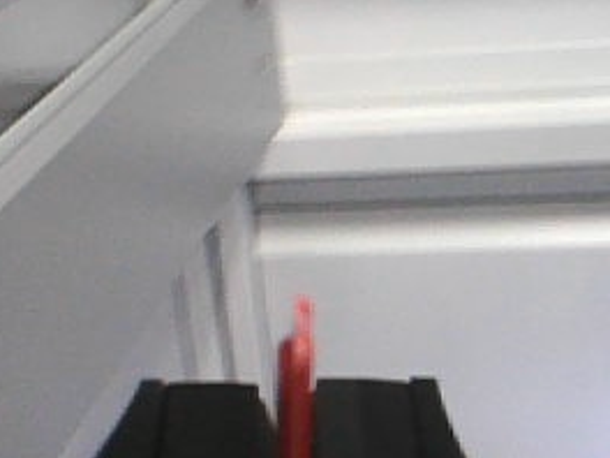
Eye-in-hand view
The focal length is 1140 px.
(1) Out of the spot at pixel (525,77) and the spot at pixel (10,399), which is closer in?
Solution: The spot at pixel (10,399), I think.
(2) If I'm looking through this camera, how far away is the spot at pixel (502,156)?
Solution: Approximately 56.5 cm.
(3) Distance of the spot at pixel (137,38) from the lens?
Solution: Roughly 41.7 cm.
